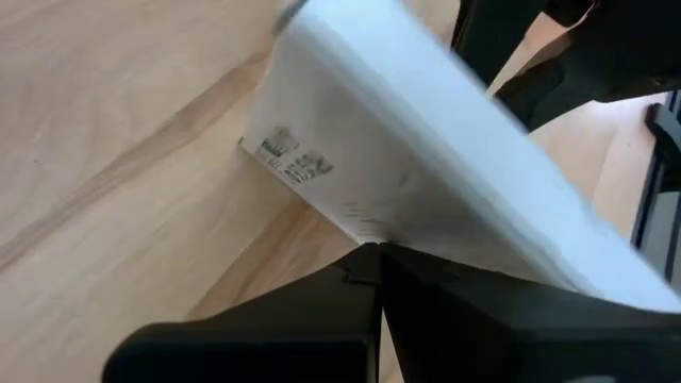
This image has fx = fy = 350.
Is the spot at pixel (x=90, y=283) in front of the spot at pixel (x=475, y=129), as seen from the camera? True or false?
false

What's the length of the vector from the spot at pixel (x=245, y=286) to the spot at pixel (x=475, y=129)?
It's about 85 mm.

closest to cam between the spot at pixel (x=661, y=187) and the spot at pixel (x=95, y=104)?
the spot at pixel (x=95, y=104)

